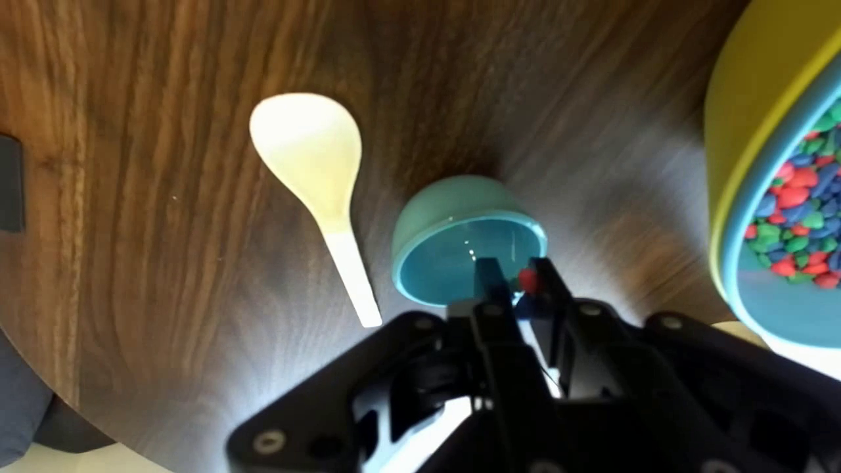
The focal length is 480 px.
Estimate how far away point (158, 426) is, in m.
0.330
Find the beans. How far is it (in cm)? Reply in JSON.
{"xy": [798, 220], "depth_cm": 17.0}
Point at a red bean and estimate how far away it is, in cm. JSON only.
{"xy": [527, 280], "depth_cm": 16.5}
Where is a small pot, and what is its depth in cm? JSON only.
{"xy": [453, 198], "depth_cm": 17.3}
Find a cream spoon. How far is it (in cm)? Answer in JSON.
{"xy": [309, 154], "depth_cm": 17.7}
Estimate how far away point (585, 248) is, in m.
0.242
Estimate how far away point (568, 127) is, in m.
0.189
